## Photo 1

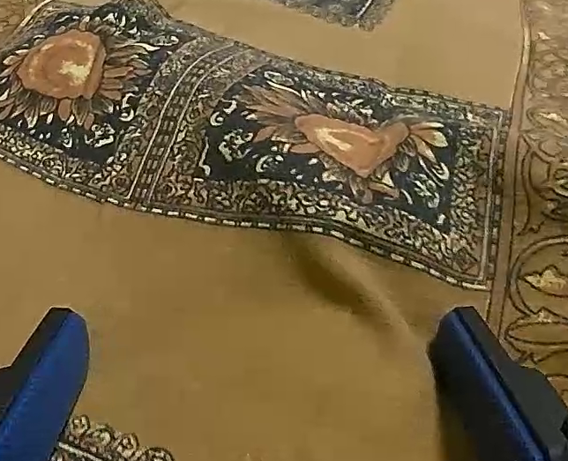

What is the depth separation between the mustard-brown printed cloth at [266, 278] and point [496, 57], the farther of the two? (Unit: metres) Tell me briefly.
By about 0.079 m.
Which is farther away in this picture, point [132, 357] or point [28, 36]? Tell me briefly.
It would be point [28, 36].
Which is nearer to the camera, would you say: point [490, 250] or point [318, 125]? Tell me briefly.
It's point [490, 250].
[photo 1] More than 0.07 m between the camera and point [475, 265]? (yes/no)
yes
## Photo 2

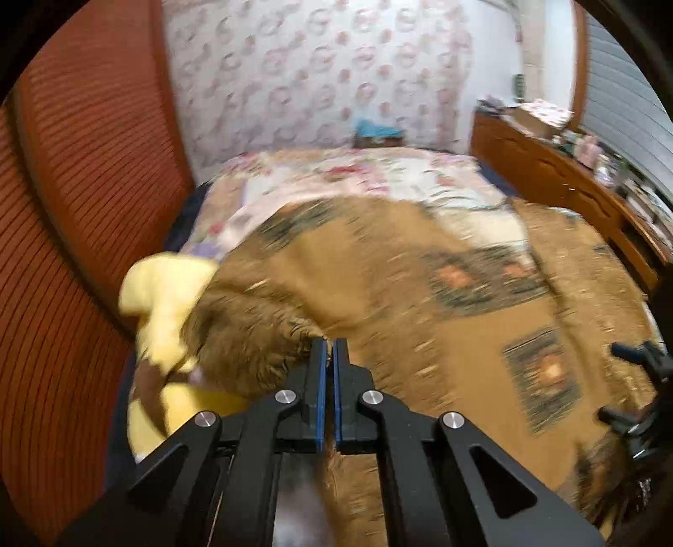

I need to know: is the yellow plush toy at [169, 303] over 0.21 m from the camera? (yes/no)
yes
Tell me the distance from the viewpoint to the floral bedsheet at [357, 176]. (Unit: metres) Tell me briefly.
That's 1.039 m.
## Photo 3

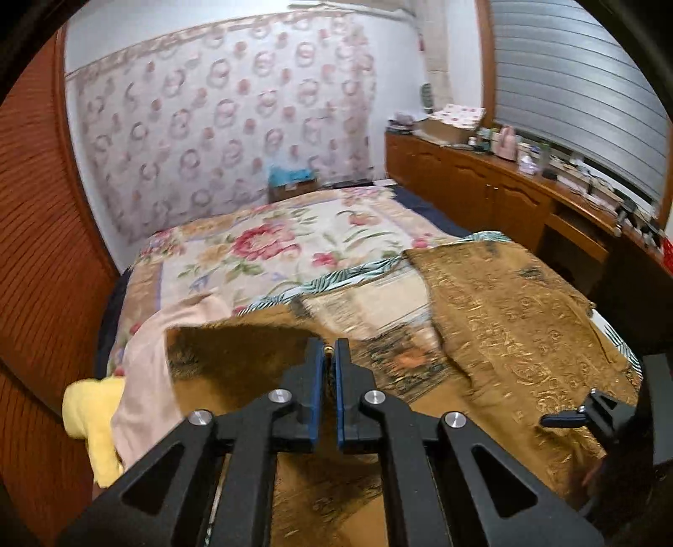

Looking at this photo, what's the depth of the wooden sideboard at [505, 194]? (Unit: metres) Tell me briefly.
1.161 m from the camera.
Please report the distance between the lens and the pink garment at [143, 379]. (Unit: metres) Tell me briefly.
0.209 m.
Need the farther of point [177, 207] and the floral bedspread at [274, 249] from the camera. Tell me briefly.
Point [177, 207], it's more distant.
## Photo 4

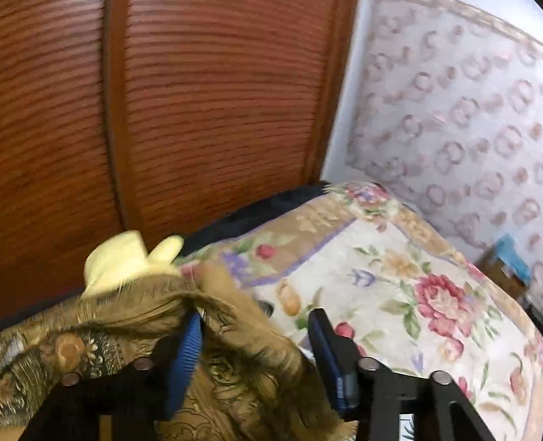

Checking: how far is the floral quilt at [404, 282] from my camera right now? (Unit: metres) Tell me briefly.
Maybe 0.717 m.
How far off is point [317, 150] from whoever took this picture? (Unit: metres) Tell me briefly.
The depth is 1.043 m.
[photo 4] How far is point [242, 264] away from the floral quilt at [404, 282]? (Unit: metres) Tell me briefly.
Looks like 0.500 m.
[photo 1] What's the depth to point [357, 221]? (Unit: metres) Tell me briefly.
0.133 m or so.
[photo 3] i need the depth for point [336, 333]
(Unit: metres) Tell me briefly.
Approximately 0.296 m.
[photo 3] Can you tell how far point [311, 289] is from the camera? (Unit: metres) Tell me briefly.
About 0.358 m.
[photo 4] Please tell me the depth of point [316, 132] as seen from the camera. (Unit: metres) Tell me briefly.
It's about 0.964 m away.
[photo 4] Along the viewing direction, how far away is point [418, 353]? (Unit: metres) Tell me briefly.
It's roughly 0.521 m from the lens.
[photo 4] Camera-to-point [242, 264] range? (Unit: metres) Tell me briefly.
Roughly 0.582 m from the viewpoint.
